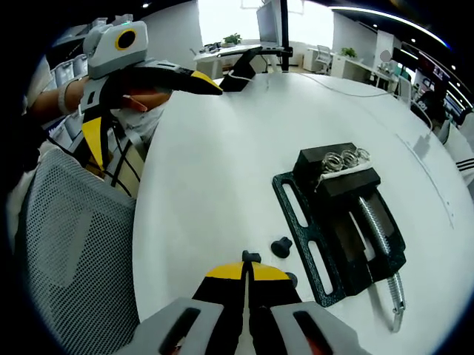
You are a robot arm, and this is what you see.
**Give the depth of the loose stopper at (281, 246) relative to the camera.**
128 millimeters

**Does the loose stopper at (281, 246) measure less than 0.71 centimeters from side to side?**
No

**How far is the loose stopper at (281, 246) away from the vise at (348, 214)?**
71 millimeters

